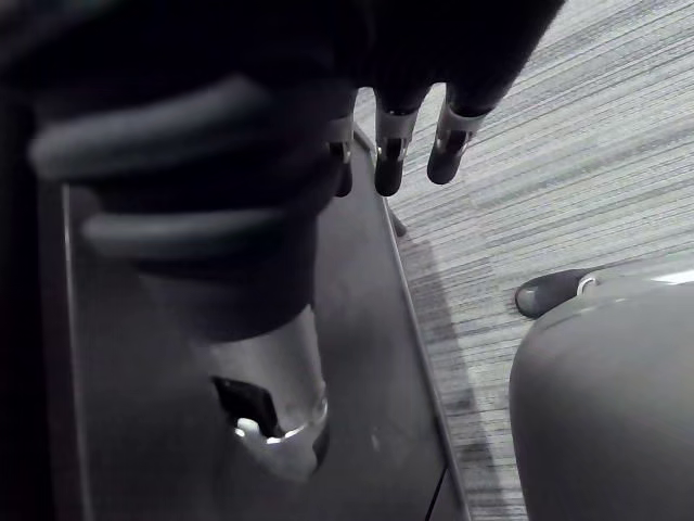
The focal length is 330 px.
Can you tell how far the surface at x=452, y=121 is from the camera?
About 4.6 inches

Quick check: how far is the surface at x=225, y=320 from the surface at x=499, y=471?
About 24.9 inches

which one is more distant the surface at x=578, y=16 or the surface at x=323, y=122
The surface at x=578, y=16

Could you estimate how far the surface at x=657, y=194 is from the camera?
About 18.9 inches

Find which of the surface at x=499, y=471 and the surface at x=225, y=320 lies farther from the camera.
The surface at x=499, y=471

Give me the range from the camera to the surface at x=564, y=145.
About 21.3 inches

